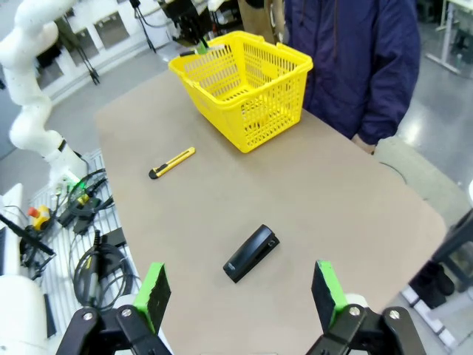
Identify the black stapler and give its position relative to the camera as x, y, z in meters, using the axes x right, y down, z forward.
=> 0.048, 0.103, 0.473
